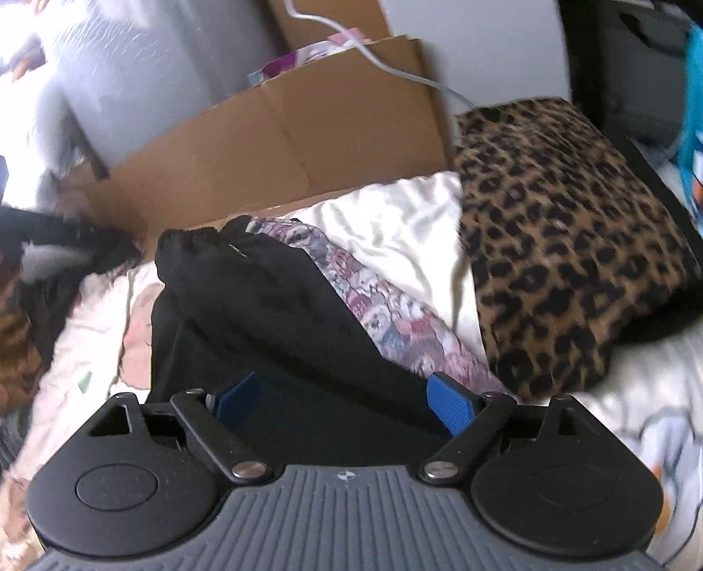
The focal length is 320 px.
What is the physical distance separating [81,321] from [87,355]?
0.367 ft

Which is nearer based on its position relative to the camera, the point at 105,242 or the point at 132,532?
the point at 132,532

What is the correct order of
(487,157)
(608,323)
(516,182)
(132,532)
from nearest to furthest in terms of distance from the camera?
(132,532)
(608,323)
(516,182)
(487,157)

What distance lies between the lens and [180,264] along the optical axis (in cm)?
38.5

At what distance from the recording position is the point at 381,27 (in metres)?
0.558

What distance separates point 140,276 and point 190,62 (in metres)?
0.445

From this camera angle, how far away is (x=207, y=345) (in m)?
0.339

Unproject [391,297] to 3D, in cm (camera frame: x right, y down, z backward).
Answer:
(3.9, 0.1, -28.8)

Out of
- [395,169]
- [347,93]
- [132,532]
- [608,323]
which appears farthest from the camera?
[395,169]

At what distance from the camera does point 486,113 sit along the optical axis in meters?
0.350

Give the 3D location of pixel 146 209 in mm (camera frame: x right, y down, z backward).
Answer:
(-523, -225, -711)

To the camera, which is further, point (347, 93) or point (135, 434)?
point (347, 93)

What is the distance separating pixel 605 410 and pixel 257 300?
33.0 centimetres

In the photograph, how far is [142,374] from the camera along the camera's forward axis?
1.213 ft

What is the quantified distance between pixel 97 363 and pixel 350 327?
458 mm

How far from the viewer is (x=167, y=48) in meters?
0.425

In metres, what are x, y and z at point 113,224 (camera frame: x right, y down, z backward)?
(-0.682, -0.210, -0.754)

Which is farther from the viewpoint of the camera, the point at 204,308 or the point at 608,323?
the point at 204,308

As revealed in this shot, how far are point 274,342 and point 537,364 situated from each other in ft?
0.766

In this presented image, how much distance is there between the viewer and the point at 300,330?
31.4 cm

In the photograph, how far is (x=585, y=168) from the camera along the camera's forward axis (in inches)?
9.15

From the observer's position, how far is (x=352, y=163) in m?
0.496

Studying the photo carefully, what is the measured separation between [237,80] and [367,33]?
32.2cm
